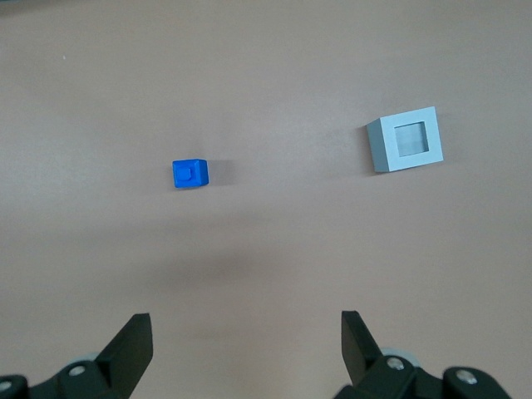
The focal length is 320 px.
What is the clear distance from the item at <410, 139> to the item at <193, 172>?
29.6 cm
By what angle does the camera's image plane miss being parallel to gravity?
86 degrees
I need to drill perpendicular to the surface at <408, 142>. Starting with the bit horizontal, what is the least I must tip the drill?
88 degrees
